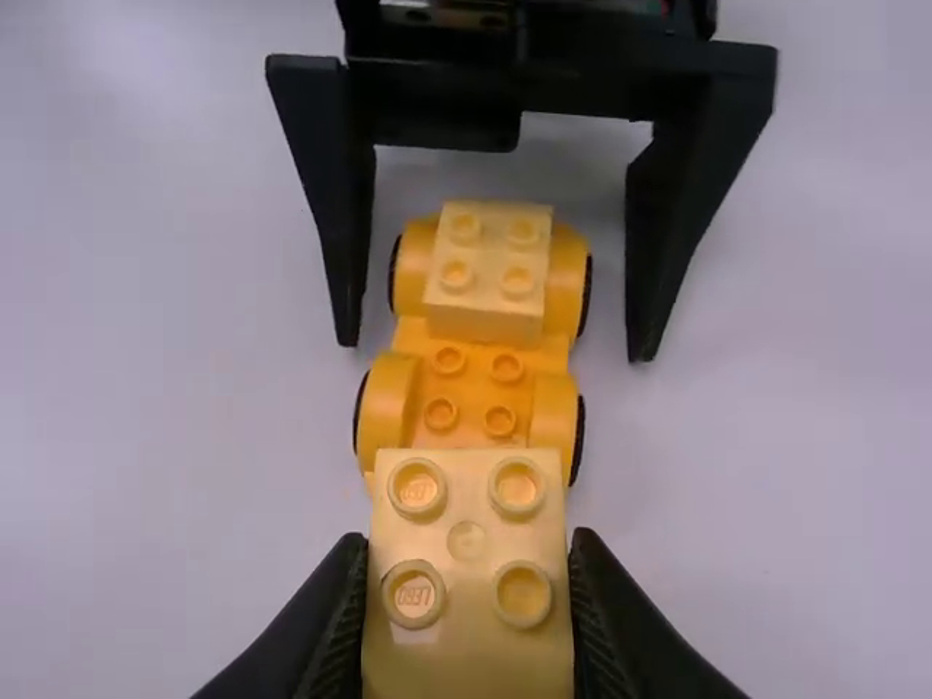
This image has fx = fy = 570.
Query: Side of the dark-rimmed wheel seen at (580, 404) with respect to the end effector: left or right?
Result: right
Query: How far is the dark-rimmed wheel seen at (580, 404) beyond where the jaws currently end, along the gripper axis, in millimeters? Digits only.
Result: 63
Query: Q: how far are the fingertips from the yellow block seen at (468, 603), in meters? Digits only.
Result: 0.011
